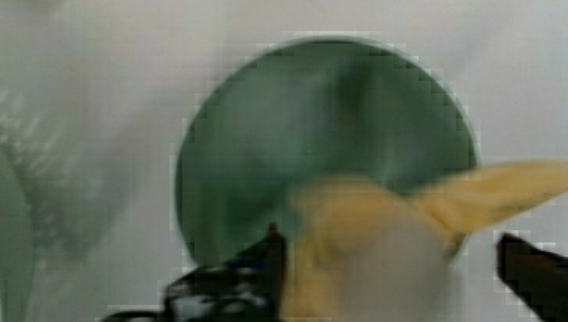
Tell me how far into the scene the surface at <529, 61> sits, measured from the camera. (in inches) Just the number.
9.8
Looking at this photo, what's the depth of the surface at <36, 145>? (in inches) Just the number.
10.5
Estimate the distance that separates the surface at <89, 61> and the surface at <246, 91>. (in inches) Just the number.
3.5
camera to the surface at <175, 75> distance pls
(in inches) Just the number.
10.4
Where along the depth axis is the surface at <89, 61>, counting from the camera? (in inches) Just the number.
10.6
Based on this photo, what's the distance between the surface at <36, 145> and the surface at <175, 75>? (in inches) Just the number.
3.4
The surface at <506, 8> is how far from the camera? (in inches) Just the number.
9.9
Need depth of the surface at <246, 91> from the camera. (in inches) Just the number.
10.2
